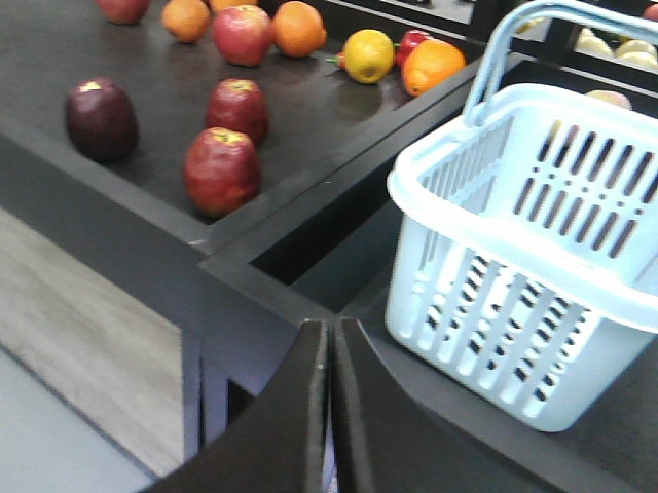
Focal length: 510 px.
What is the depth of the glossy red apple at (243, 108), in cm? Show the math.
Actual span ≈ 7.1 cm
Edge pixels: (210, 96), (268, 118)
Span in pixels = sqrt((268 - 210)^2 + (118 - 96)^2) = 62 px
Depth = focal length * actual span / span in pixels = 510 * 7.1 / 62 = 58.4 cm
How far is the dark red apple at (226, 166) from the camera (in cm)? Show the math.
Actual span ≈ 7.5 cm
Edge pixels: (185, 187), (255, 152)
Span in pixels = sqrt((255 - 185)^2 + (187 - 152)^2) = 78 px
Depth = focal length * actual span / span in pixels = 510 * 7.5 / 78 = 49.0 cm
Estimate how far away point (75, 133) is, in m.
0.541
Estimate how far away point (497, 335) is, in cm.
32.8
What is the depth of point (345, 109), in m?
0.777
